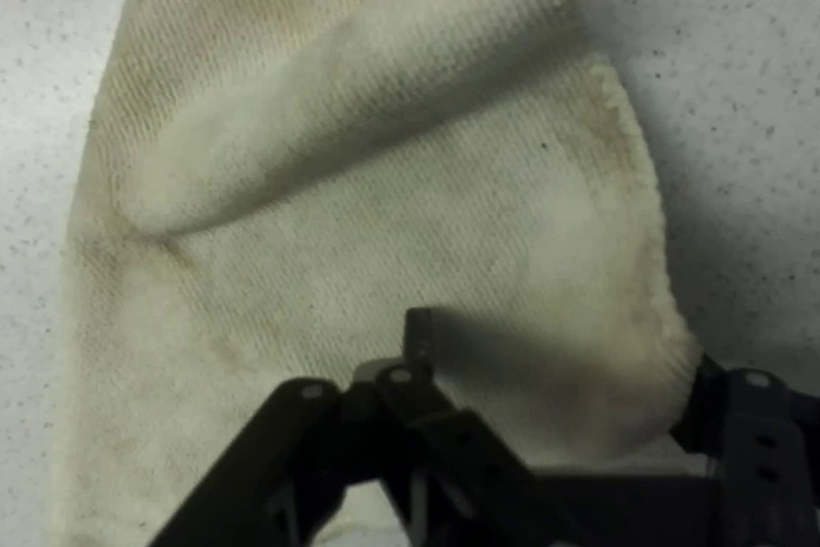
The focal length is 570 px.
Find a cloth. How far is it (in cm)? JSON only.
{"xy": [365, 156], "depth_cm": 15.8}
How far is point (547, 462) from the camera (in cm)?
17.3
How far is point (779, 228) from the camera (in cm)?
15.5
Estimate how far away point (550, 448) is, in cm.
17.0
